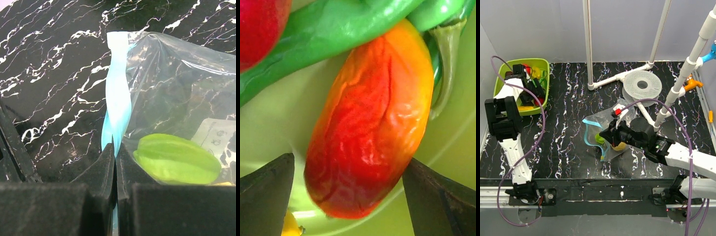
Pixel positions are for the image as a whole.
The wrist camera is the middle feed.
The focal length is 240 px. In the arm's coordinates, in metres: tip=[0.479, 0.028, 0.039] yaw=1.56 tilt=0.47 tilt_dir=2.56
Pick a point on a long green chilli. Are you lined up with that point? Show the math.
Long green chilli: at (255, 75)
Spot straight below the gripper: (346, 159)
Offset right in the image ≈ -0.043 m
Offset up in the image ≈ 0.060 m
Image right, in the arm's axes = (cos(yaw), sin(yaw)) = (cos(1.56), sin(1.56)) = (0.011, 1.000)
Image up, in the arm's axes = (-sin(yaw), cos(yaw)) = (-1.000, 0.011)
Move = offset right × image right + offset up × image up = -0.043 × (0.011, 1.000) + 0.060 × (-1.000, 0.011) = (-0.060, -0.042) m
New position = tip + move = (0.479, 0.028) + (-0.060, -0.042) = (0.419, -0.014) m
Distance to move = √((-0.060)² + (-0.042)²) = 0.073 m
Lined up (within 0.02 m)? 0.073 ≥ 0.02, so no
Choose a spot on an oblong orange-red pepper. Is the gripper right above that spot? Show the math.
Oblong orange-red pepper: at (368, 123)
Spot straight below the gripper: (346, 159)
Offset right in the image ≈ 0.002 m
Offset up in the image ≈ 0.041 m
Image right, in the arm's axes = (cos(yaw), sin(yaw)) = (cos(1.56), sin(1.56)) = (0.011, 1.000)
Image up, in the arm's axes = (-sin(yaw), cos(yaw)) = (-1.000, 0.011)
Move = offset right × image right + offset up × image up = 0.002 × (0.011, 1.000) + 0.041 × (-1.000, 0.011) = (-0.041, 0.002) m
New position = tip + move = (0.479, 0.028) + (-0.041, 0.002) = (0.438, 0.030) m
Distance to move = √((-0.041)² + 0.002²) = 0.041 m
Lined up (within 0.02 m)? 0.041 ≥ 0.02, so no
